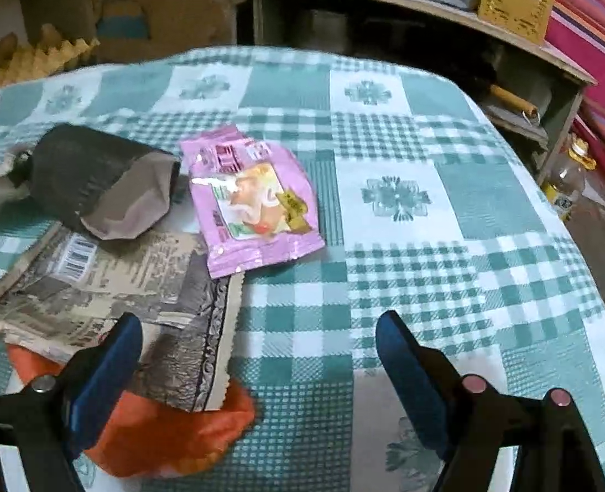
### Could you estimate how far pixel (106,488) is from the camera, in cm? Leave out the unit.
9.2

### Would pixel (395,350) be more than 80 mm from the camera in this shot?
Yes

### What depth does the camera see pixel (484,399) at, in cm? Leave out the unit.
7.0

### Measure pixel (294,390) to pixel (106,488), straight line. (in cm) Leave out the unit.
8.9

